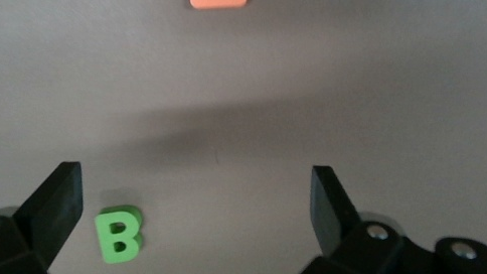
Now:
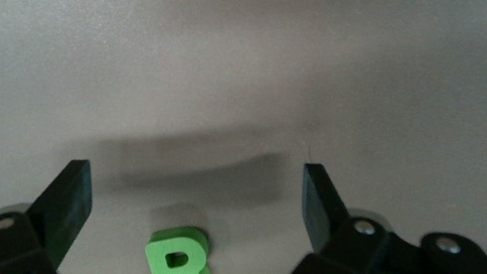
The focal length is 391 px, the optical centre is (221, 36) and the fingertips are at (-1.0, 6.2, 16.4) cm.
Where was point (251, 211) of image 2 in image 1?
[175, 193]
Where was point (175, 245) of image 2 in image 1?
[117, 217]
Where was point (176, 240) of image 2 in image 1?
[118, 213]
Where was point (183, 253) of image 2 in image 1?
[122, 223]
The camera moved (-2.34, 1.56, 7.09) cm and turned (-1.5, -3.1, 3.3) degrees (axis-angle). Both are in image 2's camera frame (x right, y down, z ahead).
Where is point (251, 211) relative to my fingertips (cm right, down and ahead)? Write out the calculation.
In image 1: (175, 193)
Lens distortion: small
With the camera's turn undone = (175, 193) rotated by (1.5, 3.1, -3.3) degrees = (205, 182)
Parallax in x = 205 − 251 = -46 px
Pixels from centre = 205 − 221 = -16 px
Depth = (focal length × move right − pixels from centre × move ahead) / parallax = (391 × (-2.34) − (-16) × 7.09) / (-46) = (-914.94 − (-113.44)) / (-46) = -801.5 / (-46) = 17.4 cm
Right of the camera = (x − centre x) × depth / focal length = (251 − 221) × 17.4 / 391 = 1.3 cm
Down from the camera = (y − centre y) × depth / focal length = (211 − 36) × 17.4 / 391 = 7.8 cm
From the fingertips = (right, down, depth) − fingertips = (1.3, 7.8, 17.4) − (-1.0, 6.2, 16.4) = (2.3, 1.6, 1.0) cm
Between the fingers? maybe
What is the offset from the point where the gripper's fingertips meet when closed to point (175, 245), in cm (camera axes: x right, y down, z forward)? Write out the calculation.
In image 1: (117, 217)
Lens distortion: small
With the camera's turn undone = (117, 217) rotated by (1.5, 3.1, -3.3) degrees = (150, 208)
Parallax in y = 208 − 245 = -37 px
Pixels from centre = 208 − 36 = 172 px
Depth = (focal length × move down − pixels from centre × move ahead) / parallax = (391 × 1.56 − 172 × 7.09) / (-37) = (609.96 − 1219.48) / (-37) = -609.52 / (-37) = 16.5 cm
Right of the camera = (x − centre x) × depth / focal length = (175 − 221) × 16.5 / 391 = -1.9 cm
Down from the camera = (y − centre y) × depth / focal length = (245 − 36) × 16.5 / 391 = 8.8 cm
From the fingertips = (right, down, depth) − fingertips = (-1.9, 8.8, 16.5) − (-1.0, 6.2, 16.4) = (-0.9, 2.6, 0.1) cm
Between the fingers? no
